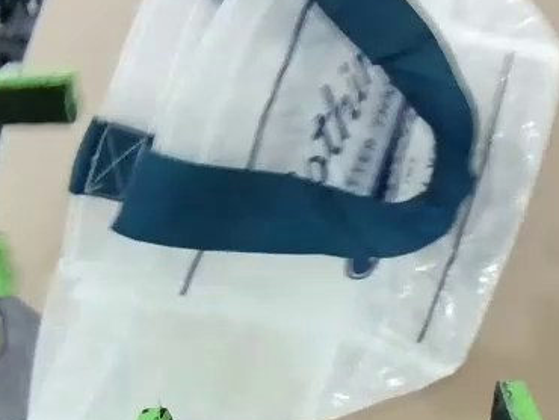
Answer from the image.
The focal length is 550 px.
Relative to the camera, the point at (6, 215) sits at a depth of 0.703 meters.
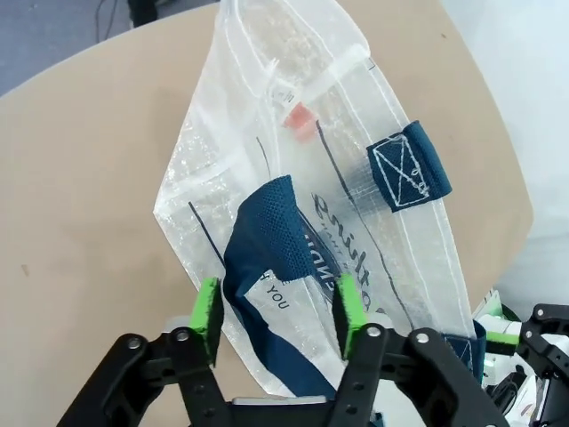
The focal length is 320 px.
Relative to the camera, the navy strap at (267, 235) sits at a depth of 0.142 meters.
